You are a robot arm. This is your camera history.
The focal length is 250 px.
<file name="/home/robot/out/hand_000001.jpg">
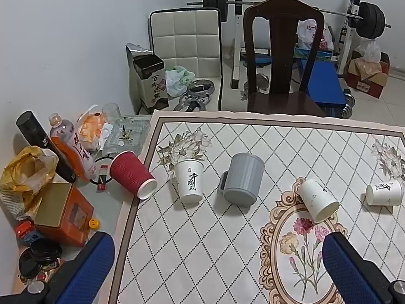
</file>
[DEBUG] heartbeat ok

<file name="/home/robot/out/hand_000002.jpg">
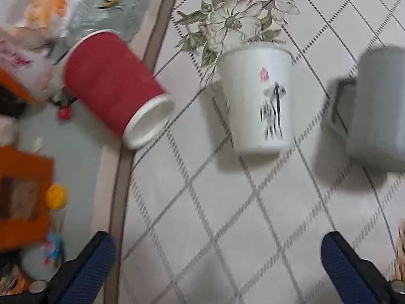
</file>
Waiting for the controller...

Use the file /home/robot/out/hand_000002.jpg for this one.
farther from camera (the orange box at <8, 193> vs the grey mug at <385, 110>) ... the orange box
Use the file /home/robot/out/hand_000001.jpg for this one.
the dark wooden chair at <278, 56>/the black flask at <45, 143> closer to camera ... the black flask
